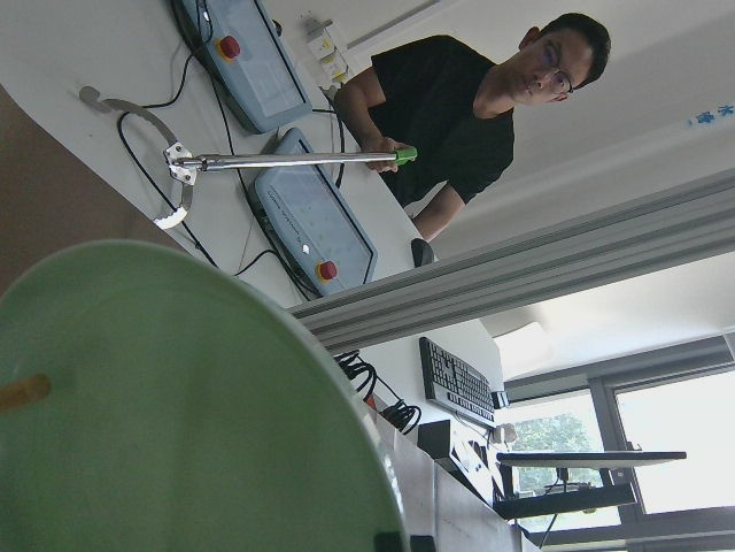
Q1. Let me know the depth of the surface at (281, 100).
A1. 35.3 inches.

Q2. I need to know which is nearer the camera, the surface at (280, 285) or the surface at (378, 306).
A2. The surface at (378, 306).

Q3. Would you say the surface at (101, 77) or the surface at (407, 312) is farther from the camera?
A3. The surface at (101, 77).

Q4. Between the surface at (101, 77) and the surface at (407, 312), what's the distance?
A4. 17.1 inches.

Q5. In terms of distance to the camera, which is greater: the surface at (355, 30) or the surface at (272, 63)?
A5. The surface at (355, 30).

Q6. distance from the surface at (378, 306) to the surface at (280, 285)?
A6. 12.4 inches.

